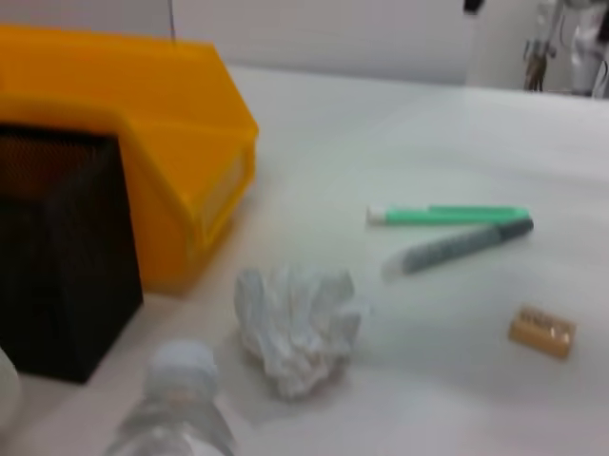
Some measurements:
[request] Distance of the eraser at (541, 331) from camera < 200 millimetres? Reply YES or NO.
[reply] NO
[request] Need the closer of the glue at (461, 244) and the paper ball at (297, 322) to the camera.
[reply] the paper ball
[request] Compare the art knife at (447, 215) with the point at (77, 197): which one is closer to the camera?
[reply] the point at (77, 197)
